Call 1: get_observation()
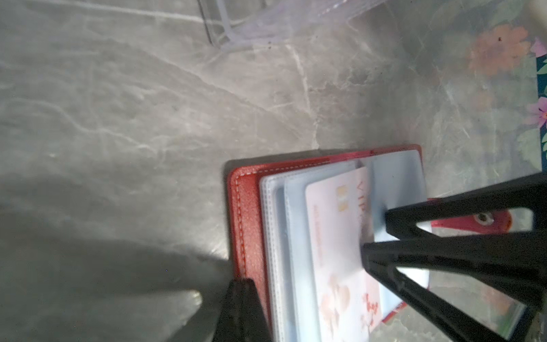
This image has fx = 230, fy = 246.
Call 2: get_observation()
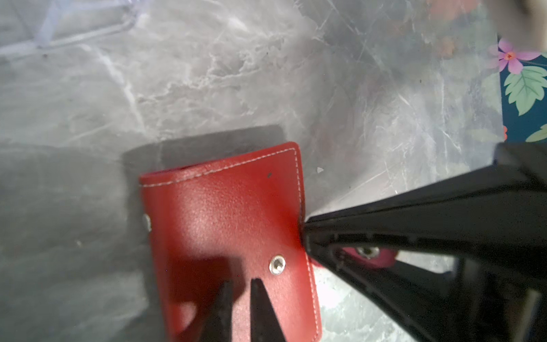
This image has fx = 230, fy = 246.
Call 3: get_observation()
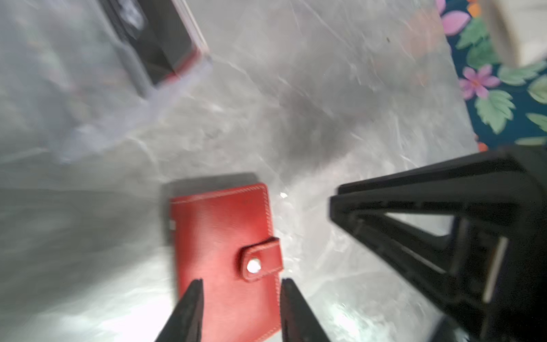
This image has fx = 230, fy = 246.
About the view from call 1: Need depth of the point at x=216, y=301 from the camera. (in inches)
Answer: It's 4 in away.
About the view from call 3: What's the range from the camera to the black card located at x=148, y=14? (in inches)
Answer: 4 in.
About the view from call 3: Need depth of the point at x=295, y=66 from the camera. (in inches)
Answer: I'd estimate 9 in.
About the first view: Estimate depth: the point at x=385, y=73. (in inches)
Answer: Depth: 7 in.
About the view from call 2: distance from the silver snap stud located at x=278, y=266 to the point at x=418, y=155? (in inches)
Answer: Looks like 8 in.
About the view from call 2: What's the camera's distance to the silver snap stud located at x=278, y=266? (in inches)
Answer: It's 4 in away.
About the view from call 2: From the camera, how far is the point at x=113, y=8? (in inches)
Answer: I'd say 3 in.
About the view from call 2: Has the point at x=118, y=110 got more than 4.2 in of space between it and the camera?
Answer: nope
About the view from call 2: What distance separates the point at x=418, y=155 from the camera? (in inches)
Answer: It's roughly 10 in from the lens.
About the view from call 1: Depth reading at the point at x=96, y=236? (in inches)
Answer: 3 in or so.
